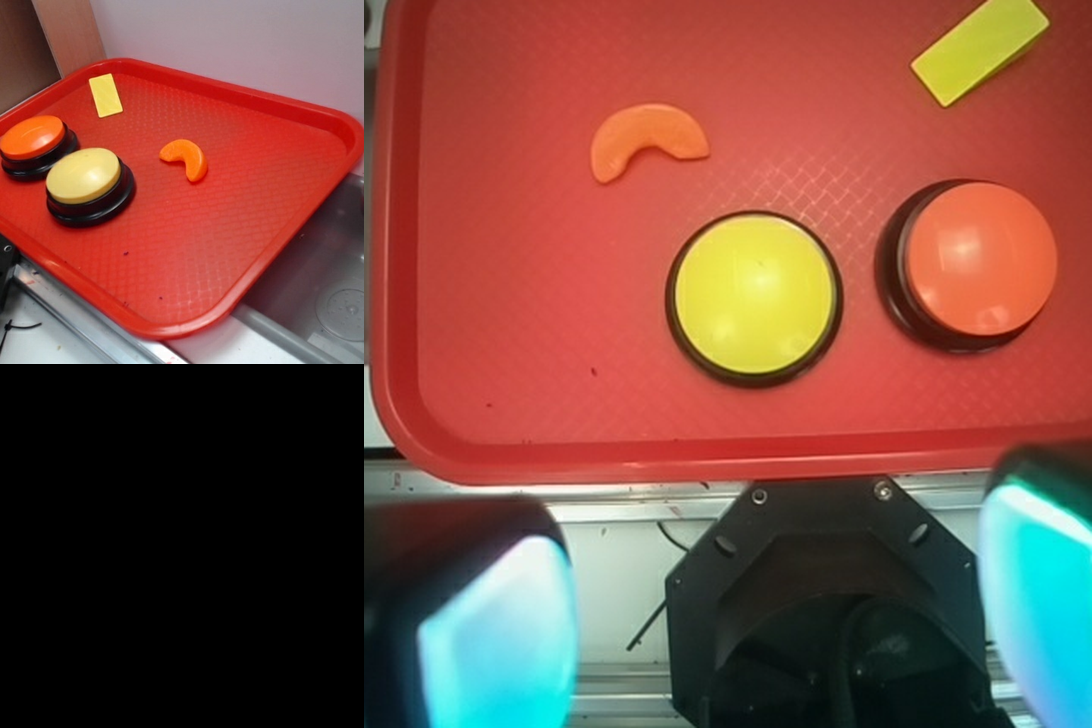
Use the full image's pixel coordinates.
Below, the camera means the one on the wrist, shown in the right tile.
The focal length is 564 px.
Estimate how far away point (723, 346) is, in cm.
25.5
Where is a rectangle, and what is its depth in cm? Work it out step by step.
Pixel: (980, 43)
Opposite edges: (927, 89), (1032, 3)
Apparent size = sqrt((1032 - 927)^2 + (89 - 3)^2) = 136 px
Actual size: about 7.0 cm
Depth = focal length * actual size / apparent size = 564 * 7.0 / 136 = 29.0 cm
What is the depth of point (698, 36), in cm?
29.4
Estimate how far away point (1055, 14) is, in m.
0.299
